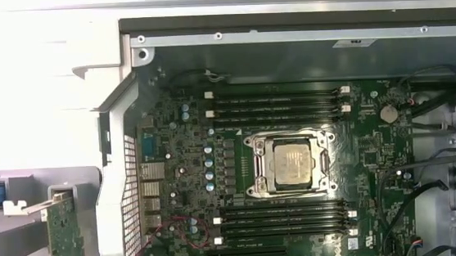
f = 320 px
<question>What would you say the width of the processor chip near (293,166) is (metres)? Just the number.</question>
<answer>0.041</answer>
